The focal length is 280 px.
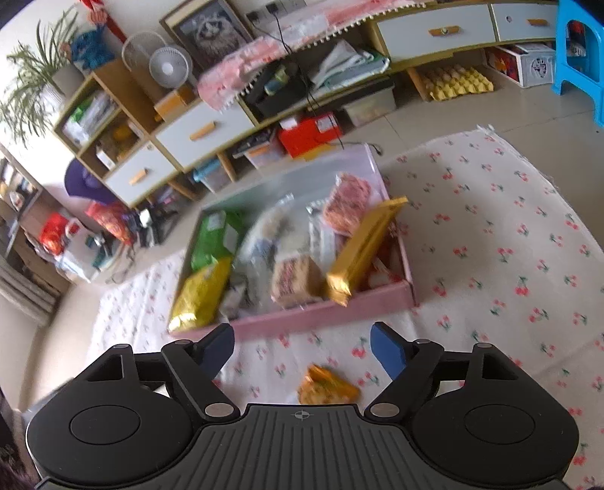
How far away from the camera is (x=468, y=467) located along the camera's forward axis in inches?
1.37

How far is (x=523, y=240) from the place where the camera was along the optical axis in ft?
0.65

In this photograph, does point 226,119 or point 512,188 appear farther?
point 226,119

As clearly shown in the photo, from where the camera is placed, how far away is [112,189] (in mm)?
1086

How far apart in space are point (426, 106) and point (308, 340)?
1027 mm

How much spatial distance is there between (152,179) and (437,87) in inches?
49.43

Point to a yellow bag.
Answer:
[200, 292]

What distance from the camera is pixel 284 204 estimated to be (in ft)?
1.16

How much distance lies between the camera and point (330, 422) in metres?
0.05

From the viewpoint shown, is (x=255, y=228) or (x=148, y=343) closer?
(x=255, y=228)

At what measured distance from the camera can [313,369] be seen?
0.23 meters

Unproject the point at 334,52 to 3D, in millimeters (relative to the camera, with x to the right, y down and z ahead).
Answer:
(108, -725, 784)

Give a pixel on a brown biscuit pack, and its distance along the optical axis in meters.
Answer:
[296, 281], 0.227 meters

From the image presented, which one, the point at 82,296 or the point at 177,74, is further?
the point at 82,296

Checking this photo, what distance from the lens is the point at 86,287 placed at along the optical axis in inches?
61.27

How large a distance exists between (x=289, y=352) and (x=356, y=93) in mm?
941

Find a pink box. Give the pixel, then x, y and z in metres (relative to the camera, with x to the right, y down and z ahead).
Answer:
(317, 313), at (0.011, 0.043, 0.223)

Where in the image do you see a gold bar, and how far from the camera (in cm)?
(362, 249), 21.4 cm

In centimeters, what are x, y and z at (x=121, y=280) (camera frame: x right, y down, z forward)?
(-93.2, 10.8, 123.2)

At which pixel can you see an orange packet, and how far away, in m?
[327,386], 0.210 m

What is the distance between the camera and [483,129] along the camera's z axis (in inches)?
11.03

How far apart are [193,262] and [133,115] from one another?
0.93 m
